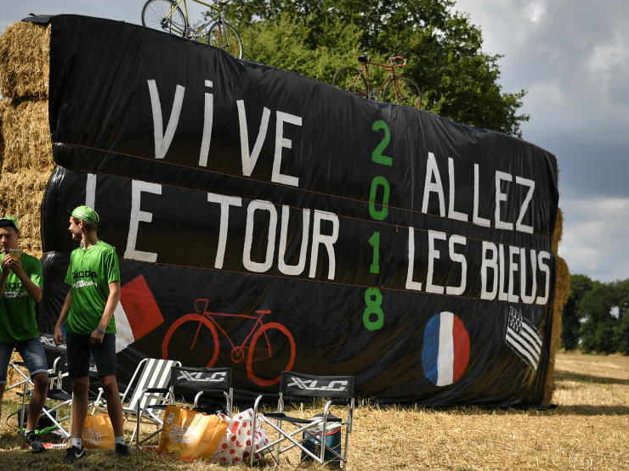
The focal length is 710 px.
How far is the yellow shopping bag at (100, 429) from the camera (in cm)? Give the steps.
Edges: (99, 413), (99, 449)
Physical size ≈ 30.1 cm
Size in pixels = 449 - 413 = 36 px
Depth = focal length · physical size / size in pixels = 710 · 30.1 / 36 = 593.6 cm
